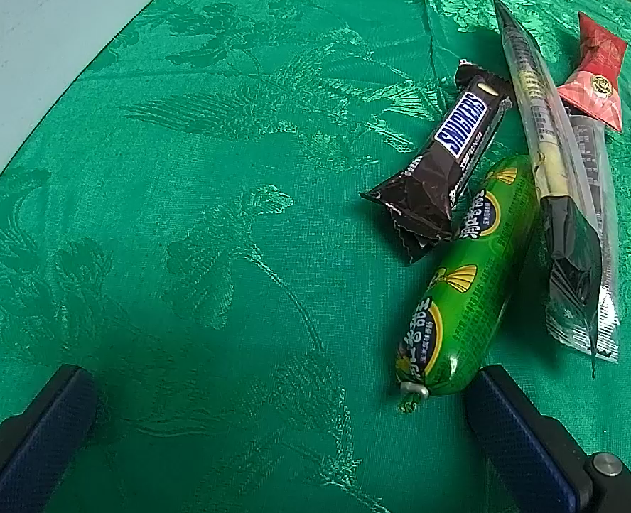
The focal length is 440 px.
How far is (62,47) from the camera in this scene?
17.1 cm

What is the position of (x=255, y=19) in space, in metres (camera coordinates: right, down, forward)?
(-0.033, -0.140, 0.230)

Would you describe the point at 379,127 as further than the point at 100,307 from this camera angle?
Yes

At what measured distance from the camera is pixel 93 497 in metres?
0.091

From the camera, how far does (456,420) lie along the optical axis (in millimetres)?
111

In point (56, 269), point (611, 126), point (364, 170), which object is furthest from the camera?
point (611, 126)

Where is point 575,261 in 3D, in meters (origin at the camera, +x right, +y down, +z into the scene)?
(0.072, 0.002, 0.106)

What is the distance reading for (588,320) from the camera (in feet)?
0.355

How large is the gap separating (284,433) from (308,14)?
23.2cm

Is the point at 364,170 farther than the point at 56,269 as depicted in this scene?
Yes

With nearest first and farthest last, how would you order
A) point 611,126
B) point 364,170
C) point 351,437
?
point 351,437, point 364,170, point 611,126

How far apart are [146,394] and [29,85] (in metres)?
0.149

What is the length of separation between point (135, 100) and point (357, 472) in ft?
0.580

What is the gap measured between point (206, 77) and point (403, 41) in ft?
0.372

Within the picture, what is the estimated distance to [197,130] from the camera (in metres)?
0.170

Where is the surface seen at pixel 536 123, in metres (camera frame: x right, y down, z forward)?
(0.084, -0.049, 0.144)

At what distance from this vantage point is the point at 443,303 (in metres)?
0.112

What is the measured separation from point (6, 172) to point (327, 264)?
142 mm

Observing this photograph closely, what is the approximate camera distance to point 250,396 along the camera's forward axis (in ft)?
0.365

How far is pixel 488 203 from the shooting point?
0.434 ft

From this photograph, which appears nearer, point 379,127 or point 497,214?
point 497,214

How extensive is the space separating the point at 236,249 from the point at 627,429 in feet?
0.468

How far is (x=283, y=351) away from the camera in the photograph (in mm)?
119
